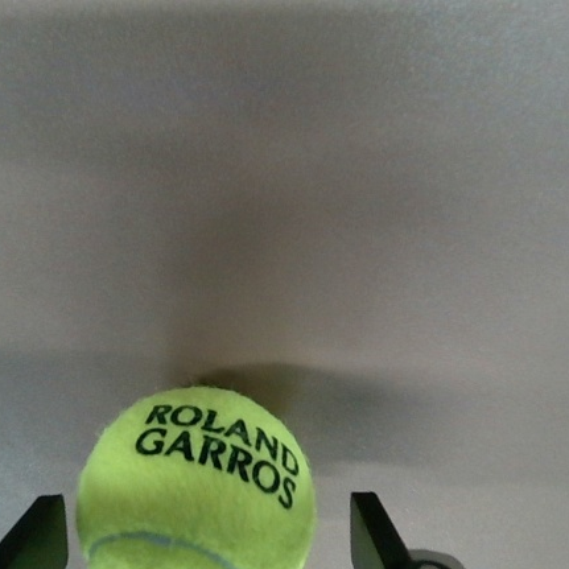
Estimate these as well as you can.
> Tell me whether the fuzzy yellow tennis ball is above or below the gripper axis in the wrist view, and how far. A rough figure will do.
up by 24 millimetres
> What's the distance from my viewpoint to the fuzzy yellow tennis ball? A rough figure will do.
roughly 117 millimetres
